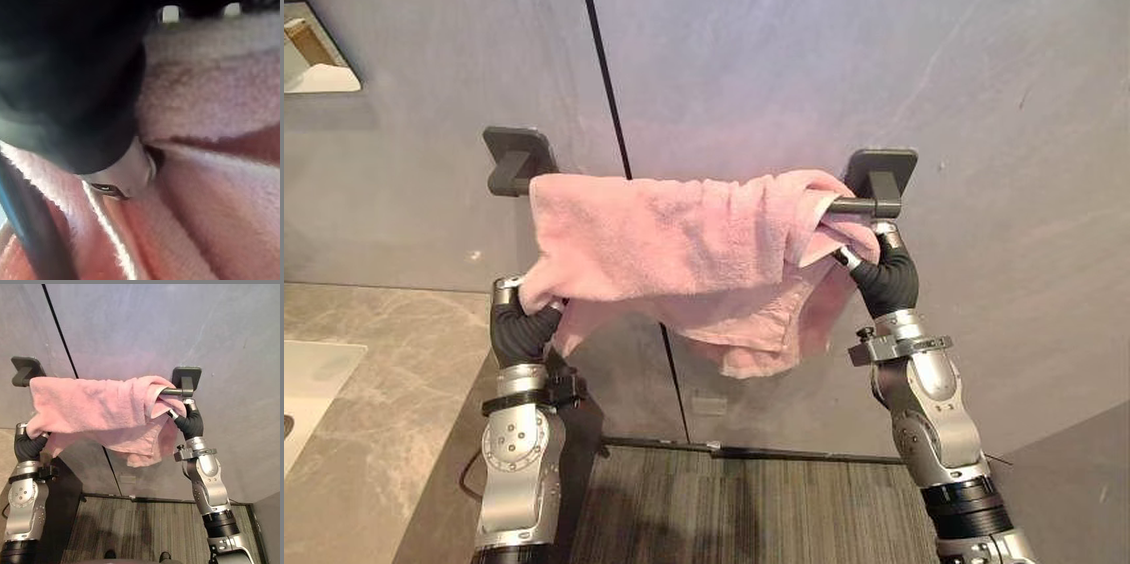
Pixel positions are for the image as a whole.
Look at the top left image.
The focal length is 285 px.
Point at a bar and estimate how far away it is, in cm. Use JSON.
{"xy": [32, 227], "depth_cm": 12.8}
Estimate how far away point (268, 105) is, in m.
0.11
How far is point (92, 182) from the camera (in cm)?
10.4
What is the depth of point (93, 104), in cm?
7.9
